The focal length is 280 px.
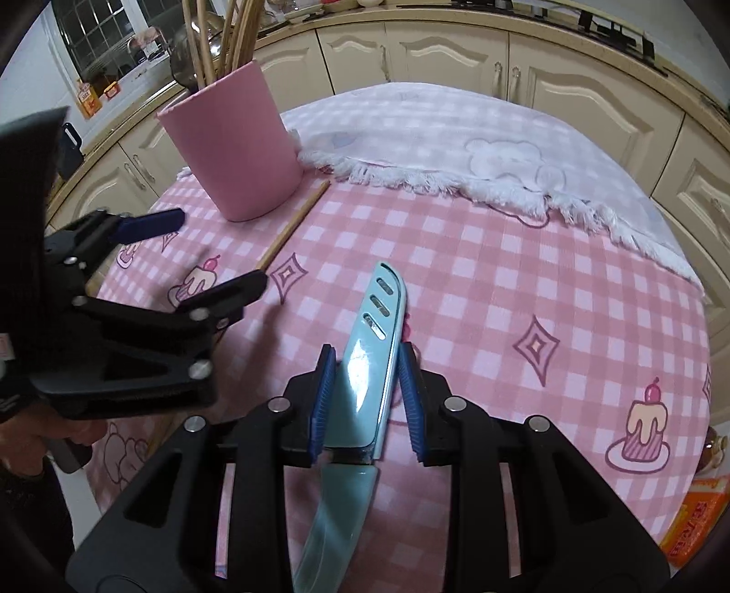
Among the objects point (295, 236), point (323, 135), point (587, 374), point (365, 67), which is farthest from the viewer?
point (365, 67)

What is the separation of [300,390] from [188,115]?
0.547ft

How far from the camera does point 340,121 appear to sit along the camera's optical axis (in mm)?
262

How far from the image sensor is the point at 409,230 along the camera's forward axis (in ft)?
0.55

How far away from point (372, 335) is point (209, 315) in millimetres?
73

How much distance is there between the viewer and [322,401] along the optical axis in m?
0.09

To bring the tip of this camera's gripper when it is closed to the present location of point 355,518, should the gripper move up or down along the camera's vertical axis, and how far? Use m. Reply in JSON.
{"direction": "down", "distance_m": 0.061}

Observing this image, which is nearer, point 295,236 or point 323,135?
point 295,236

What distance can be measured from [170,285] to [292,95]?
1.10 metres

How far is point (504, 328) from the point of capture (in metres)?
0.12

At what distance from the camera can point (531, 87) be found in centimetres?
43.5

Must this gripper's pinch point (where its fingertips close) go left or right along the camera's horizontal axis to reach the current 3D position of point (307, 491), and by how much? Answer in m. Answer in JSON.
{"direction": "left", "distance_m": 0.029}

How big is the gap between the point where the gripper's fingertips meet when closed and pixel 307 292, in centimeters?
5.5

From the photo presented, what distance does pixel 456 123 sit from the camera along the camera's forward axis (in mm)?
223

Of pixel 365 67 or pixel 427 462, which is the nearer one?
pixel 427 462

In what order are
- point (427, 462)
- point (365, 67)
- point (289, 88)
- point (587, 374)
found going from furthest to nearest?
point (289, 88)
point (365, 67)
point (587, 374)
point (427, 462)

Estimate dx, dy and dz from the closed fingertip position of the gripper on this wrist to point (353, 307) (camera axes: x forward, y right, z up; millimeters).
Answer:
(19, -9, 23)

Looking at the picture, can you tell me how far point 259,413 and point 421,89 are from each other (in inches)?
13.78

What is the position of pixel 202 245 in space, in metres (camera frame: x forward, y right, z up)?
(0.204, -0.137, 0.029)

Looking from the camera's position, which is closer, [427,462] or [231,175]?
[427,462]

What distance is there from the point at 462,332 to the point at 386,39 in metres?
0.92

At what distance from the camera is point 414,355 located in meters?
0.11

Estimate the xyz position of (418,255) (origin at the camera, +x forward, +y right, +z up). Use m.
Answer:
(0.158, 0.029, 0.015)

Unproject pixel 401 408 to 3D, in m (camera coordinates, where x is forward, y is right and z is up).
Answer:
(0.116, 0.015, -0.057)

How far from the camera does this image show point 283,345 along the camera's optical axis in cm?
14.4

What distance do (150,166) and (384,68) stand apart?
0.90m

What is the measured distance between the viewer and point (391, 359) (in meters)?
0.12
